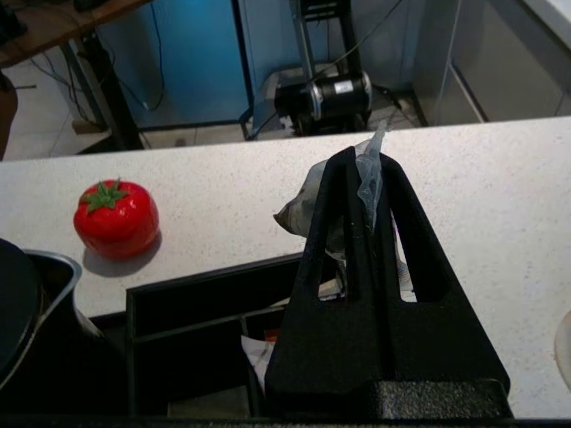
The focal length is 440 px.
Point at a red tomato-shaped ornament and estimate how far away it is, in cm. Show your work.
Position in the image: (115, 214)
Edges: (116, 180), (116, 259)
Apparent span = 259 - 180 = 79 px
Physical span ~ 7.6 cm
Distance from the camera = focal length * physical span / apparent span = 440 * 7.6 / 79 = 42.3 cm
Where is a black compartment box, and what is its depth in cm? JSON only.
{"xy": [195, 312], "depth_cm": 34.3}
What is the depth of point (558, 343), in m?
0.377
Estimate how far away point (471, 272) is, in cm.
42.9
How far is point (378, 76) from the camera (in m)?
1.841
